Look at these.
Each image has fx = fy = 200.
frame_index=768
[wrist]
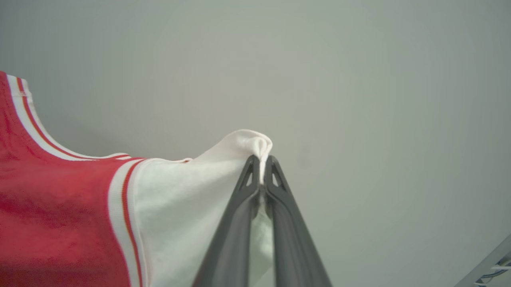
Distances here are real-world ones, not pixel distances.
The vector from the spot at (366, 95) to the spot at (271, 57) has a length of 16.5 cm.
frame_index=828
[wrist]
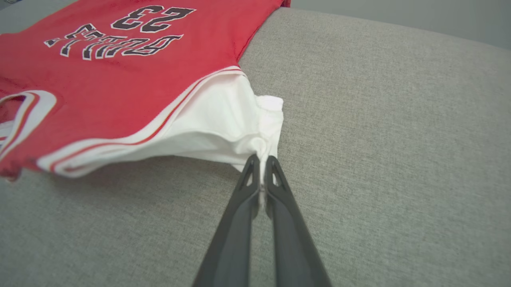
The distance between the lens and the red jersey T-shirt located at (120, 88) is 18.3 cm.
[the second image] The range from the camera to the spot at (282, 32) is 24.3 cm.
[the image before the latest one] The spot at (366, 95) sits 31.4 cm from the camera.
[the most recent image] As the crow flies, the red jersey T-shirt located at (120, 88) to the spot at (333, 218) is 21.2 cm.
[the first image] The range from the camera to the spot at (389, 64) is 30.4 cm.
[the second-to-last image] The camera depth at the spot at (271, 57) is 31.2 cm.
